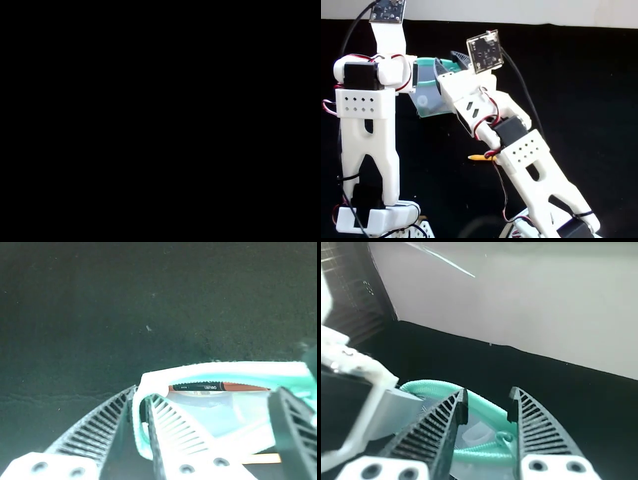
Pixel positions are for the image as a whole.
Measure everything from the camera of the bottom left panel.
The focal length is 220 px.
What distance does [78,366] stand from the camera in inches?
10.69

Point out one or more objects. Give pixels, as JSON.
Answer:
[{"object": "pouch", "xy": [198, 372]}, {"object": "pen", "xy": [218, 387]}]

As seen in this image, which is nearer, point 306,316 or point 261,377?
point 261,377

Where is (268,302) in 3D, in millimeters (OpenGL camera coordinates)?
(133, 68, -273)

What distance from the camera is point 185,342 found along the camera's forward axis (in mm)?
271

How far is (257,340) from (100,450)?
237 millimetres

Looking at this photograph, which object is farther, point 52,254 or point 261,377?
point 52,254

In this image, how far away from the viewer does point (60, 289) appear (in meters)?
0.28

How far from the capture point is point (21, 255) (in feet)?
0.92

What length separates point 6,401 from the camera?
26.7 centimetres

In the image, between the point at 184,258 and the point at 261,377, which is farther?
the point at 184,258

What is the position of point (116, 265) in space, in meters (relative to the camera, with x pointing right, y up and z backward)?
(-0.052, 0.115, -0.278)

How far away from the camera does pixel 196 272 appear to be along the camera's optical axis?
276 millimetres

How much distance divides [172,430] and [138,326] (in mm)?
189

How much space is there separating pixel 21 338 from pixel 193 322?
0.21 metres

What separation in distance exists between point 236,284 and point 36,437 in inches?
11.86

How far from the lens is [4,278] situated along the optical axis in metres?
0.28

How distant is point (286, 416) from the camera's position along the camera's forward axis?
0.11 m
